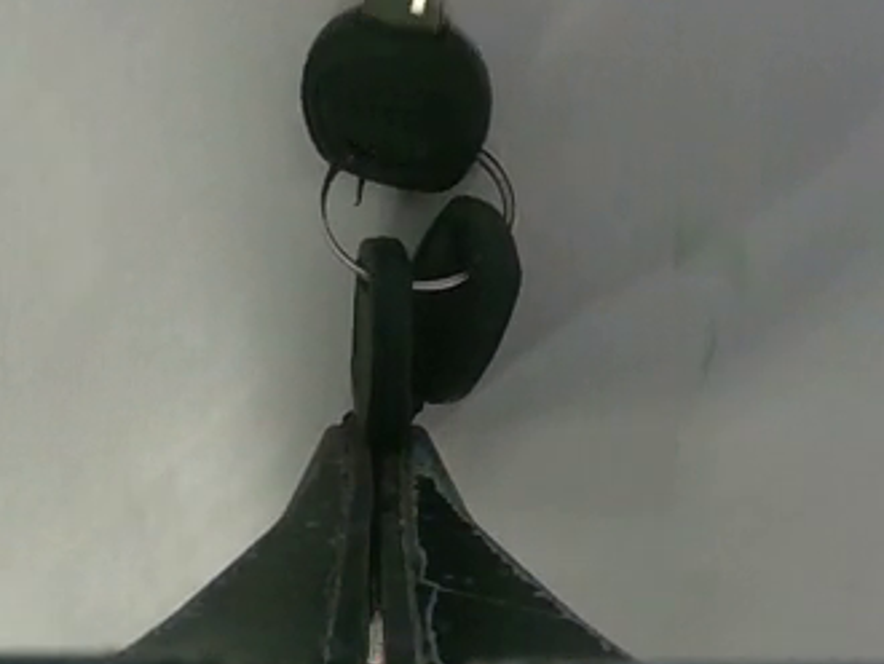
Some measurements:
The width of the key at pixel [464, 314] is 13 mm.
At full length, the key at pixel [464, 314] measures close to 25 mm.
